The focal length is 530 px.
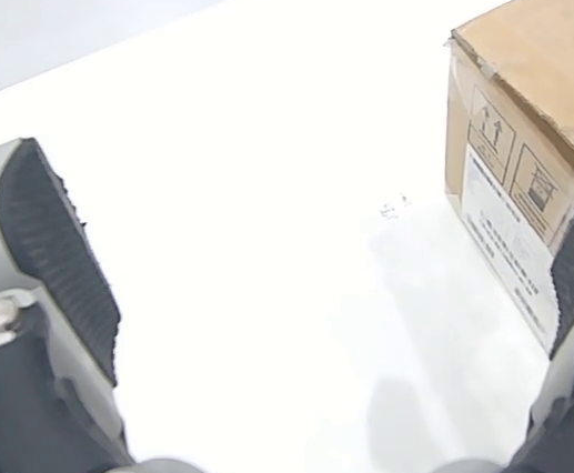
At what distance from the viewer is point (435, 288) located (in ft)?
1.183

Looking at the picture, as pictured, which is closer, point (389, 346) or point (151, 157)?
point (389, 346)

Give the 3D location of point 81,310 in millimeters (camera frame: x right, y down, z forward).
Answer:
(-41, 14, 111)

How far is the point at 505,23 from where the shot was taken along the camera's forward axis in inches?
9.19

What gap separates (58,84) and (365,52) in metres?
0.301

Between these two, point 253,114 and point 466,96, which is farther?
point 253,114

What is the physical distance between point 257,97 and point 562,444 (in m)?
0.419

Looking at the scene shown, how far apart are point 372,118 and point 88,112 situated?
0.867ft

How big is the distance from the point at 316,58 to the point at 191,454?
32.6 centimetres

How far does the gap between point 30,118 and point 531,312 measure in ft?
1.511

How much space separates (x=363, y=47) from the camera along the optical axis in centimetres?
45.7

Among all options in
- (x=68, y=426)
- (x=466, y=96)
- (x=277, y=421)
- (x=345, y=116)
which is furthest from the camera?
(x=345, y=116)

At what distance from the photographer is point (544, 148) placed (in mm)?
219

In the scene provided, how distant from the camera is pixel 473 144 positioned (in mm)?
279

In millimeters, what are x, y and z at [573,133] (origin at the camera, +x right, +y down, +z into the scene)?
(117, -41, 206)

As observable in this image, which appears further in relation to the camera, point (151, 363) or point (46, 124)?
point (46, 124)

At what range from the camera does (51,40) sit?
1.450 m

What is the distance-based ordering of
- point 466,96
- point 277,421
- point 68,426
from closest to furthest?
point 68,426, point 466,96, point 277,421

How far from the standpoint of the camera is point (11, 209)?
100mm

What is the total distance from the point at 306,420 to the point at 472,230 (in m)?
0.162

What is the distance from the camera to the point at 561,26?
0.228 m

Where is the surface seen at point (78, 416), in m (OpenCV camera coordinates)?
(-0.030, 0.026, 0.081)

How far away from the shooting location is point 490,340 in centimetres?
34.0
